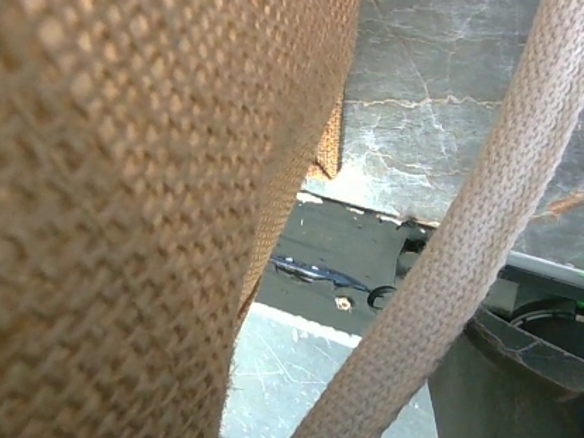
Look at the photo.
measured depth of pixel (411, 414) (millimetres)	412
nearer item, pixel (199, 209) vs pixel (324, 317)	pixel (199, 209)
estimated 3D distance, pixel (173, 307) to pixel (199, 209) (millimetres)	14
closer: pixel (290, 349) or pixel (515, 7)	pixel (515, 7)
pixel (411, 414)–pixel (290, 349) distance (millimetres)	105
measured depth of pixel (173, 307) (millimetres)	71
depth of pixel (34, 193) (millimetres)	50
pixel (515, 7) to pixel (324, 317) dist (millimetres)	235
